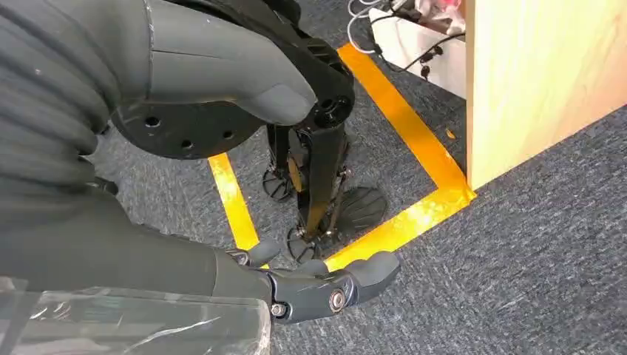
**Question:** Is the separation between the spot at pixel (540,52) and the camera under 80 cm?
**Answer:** yes

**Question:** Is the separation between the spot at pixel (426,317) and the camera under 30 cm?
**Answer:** no

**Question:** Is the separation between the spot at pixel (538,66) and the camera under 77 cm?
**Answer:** yes

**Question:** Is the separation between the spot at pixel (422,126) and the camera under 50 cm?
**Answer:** no

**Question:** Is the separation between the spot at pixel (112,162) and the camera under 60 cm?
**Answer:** no

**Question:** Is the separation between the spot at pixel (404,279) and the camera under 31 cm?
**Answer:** no

